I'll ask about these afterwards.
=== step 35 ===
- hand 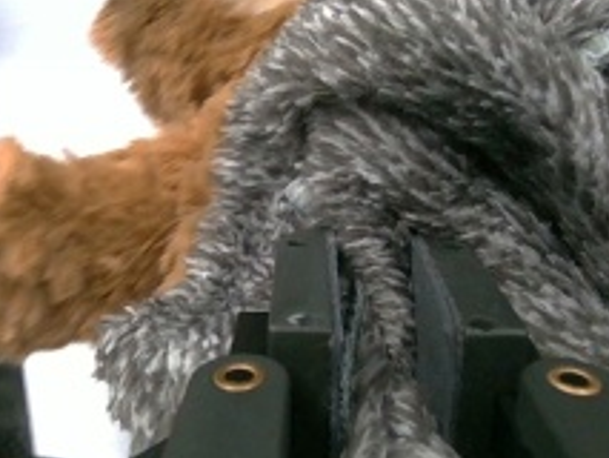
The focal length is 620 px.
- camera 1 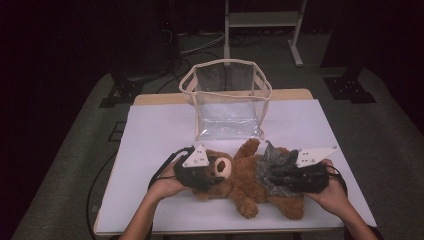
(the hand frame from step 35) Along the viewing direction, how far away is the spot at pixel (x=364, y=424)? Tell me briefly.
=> 84 millimeters.
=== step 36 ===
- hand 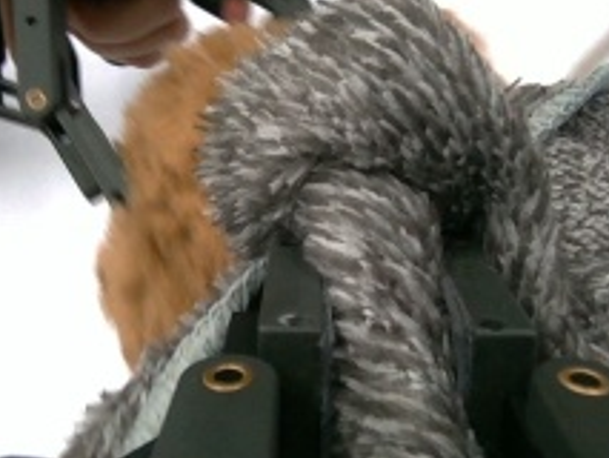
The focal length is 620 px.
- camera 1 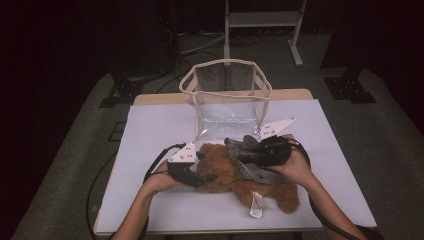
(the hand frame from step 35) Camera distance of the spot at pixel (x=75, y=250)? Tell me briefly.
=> About 159 millimeters.
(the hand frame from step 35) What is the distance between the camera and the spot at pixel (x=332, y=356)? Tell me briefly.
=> 75 millimeters or so.
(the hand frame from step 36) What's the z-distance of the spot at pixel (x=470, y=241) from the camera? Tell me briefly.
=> I'd say 98 millimeters.
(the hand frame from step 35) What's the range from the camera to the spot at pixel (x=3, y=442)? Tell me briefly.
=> The depth is 308 millimeters.
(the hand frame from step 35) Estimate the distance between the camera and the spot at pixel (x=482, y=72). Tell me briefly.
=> 96 millimeters.
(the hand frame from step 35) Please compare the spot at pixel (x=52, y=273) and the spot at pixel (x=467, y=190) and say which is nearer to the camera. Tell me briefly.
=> the spot at pixel (x=467, y=190)
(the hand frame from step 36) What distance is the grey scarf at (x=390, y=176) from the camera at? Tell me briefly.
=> Estimated at 93 millimeters.
